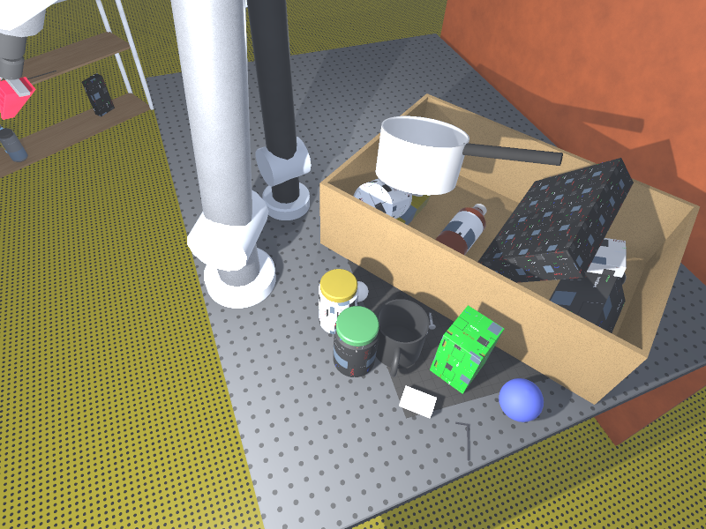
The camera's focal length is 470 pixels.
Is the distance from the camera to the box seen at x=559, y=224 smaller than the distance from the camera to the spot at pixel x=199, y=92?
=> nope
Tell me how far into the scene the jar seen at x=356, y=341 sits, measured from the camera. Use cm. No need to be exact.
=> 73 centimeters
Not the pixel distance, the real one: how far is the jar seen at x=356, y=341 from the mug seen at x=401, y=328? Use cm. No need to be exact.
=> 18 centimeters
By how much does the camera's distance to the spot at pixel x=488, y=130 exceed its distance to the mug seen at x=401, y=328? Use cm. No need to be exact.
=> 17 centimeters
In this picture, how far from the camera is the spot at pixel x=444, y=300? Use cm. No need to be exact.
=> 88 centimeters
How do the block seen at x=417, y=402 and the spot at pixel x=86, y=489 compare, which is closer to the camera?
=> the block seen at x=417, y=402
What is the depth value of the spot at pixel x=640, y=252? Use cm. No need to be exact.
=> 101 centimeters
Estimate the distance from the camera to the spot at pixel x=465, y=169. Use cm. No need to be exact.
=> 115 centimeters
